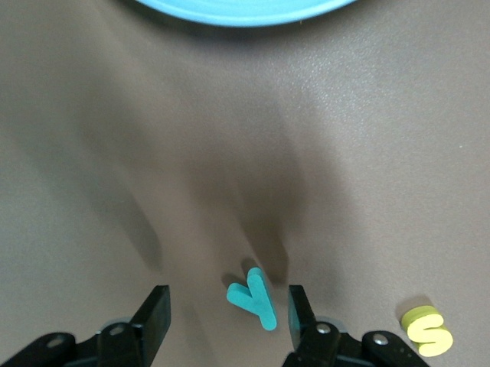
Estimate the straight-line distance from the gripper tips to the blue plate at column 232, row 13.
13.9 cm.
